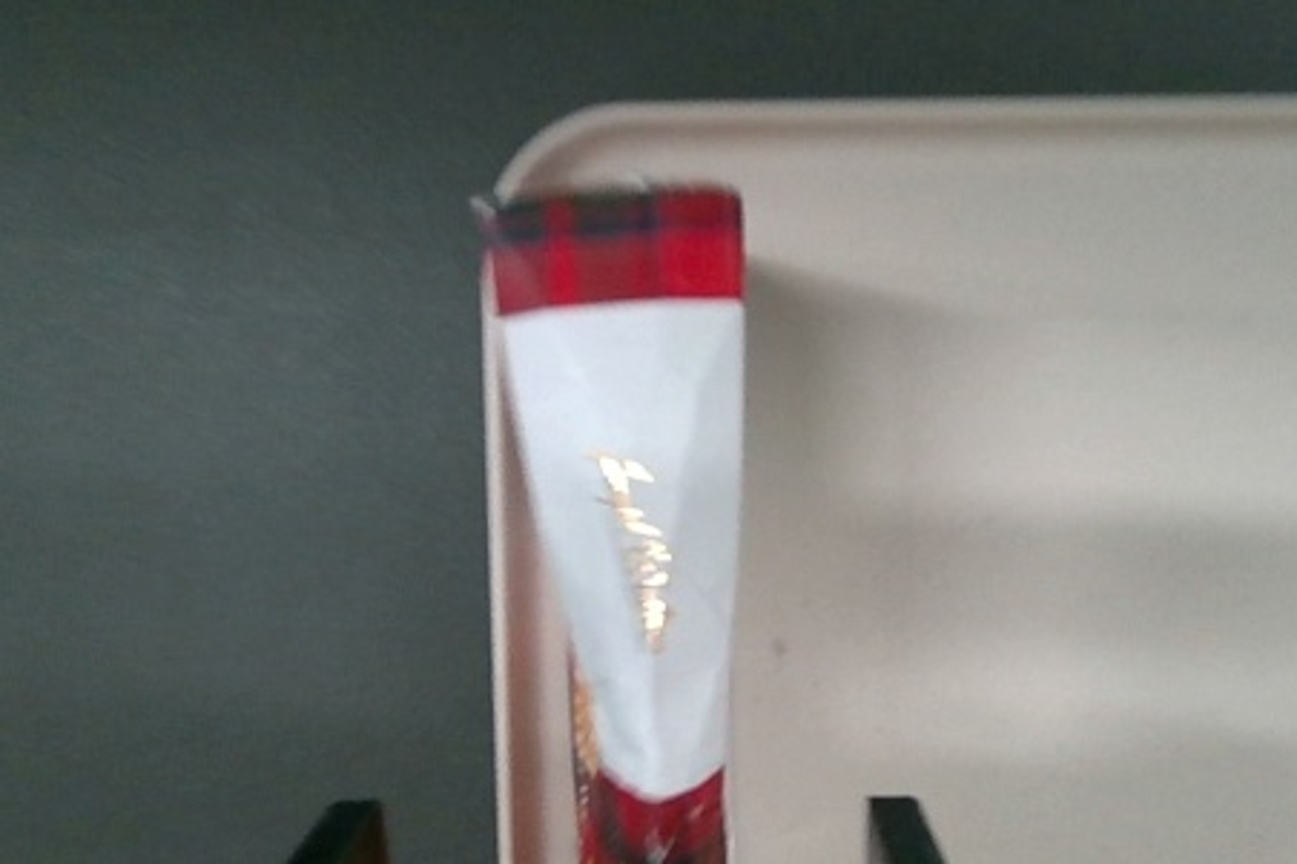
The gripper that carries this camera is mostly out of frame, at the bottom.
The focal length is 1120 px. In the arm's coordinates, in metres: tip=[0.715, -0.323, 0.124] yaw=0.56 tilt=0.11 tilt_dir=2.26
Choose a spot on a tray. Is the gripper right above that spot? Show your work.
Tray: pixel (1149, 403)
Going straight down, the gripper lands at: (618, 813)
Gap right in the image ~ 0.122 m
Gap up in the image ~ 0.063 m
Image right, in the arm's axes = (cos(yaw), sin(yaw)) = (cos(0.56), sin(0.56)) = (0.847, 0.531)
Image up, in the arm's axes = (-sin(yaw), cos(yaw)) = (-0.531, 0.847)
Move = gap right * image right + gap up * image up = 0.122 * (0.847, 0.531) + 0.063 * (-0.531, 0.847) = (0.070, 0.118) m
Goal = tip + move = (0.715, -0.323) + (0.070, 0.118) = (0.785, -0.205) m
Distance to move = sqrt(0.070**2 + 0.118**2) = 0.137 m
Lined up (within 0.02 m)? 0.137 >= 0.02, so no
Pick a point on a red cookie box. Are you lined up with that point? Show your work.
Red cookie box: pixel (632, 635)
Going straight down, the gripper lands at: (618, 813)
Gap right in the image ~ 0.004 m
Gap up in the image ~ 0.028 m
Image right, in the arm's axes = (cos(yaw), sin(yaw)) = (cos(0.56), sin(0.56)) = (0.847, 0.531)
Image up, in the arm's axes = (-sin(yaw), cos(yaw)) = (-0.531, 0.847)
Move = gap right * image right + gap up * image up = 0.004 * (0.847, 0.531) + 0.028 * (-0.531, 0.847) = (-0.011, 0.026) m
Goal = tip + move = (0.715, -0.323) + (-0.011, 0.026) = (0.704, -0.297) m
Distance to move = sqrt((-0.011)**2 + 0.026**2) = 0.028 m
Lined up (within 0.02 m)? 0.028 >= 0.02, so no
